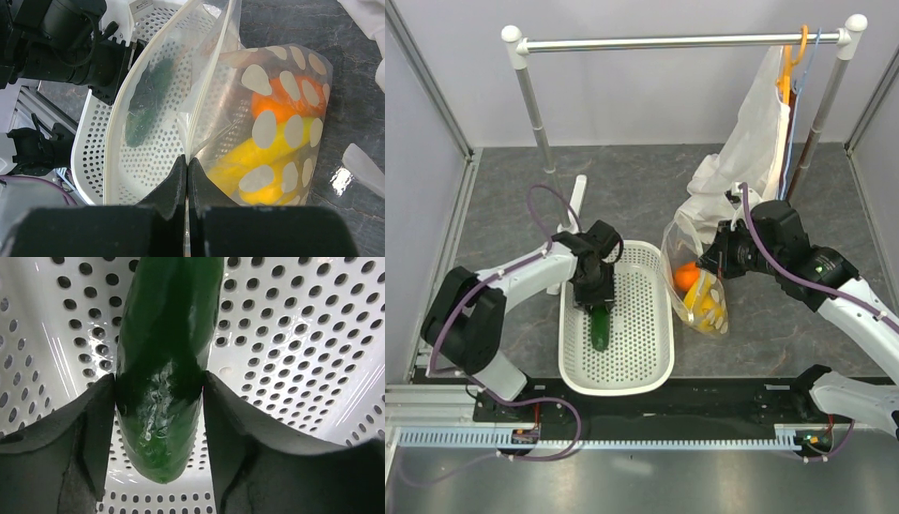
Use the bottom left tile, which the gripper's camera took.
The left/right displacement of the cucumber near (169, 327) relative to the tool tip is 0.4 centimetres to the right.
Relative to the camera, the cucumber near (169, 327) sits at a depth of 10.9 centimetres.
